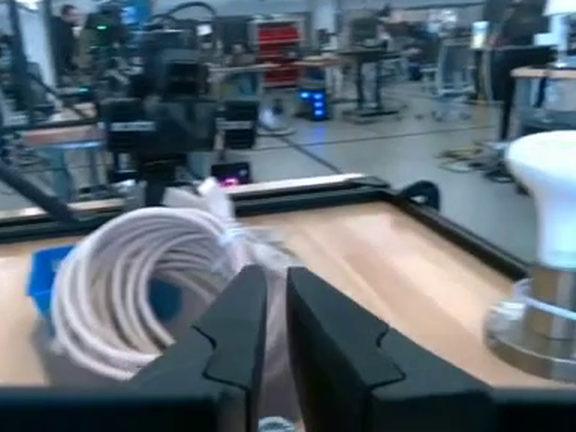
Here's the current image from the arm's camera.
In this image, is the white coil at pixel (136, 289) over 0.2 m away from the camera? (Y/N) Y.
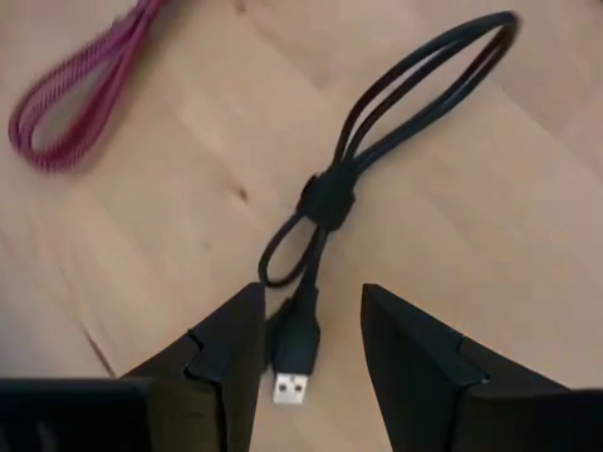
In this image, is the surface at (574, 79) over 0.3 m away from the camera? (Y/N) N.
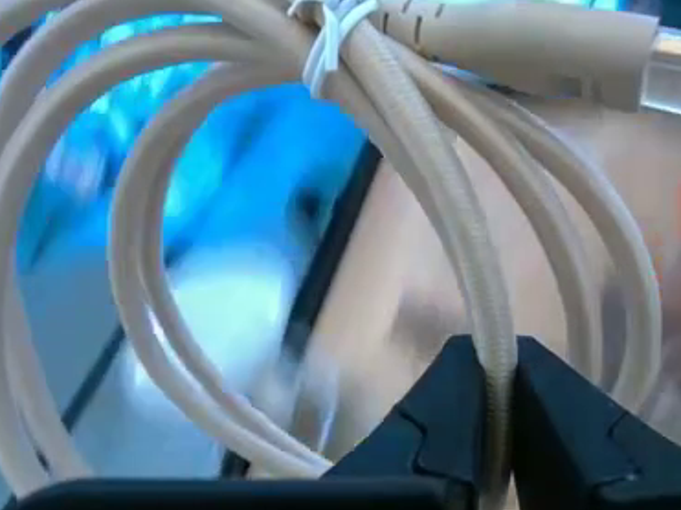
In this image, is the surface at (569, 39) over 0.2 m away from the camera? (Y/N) N.
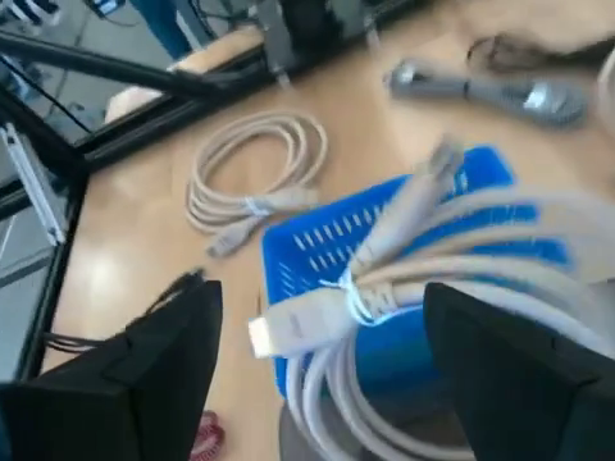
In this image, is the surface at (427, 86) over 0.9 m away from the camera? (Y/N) N.
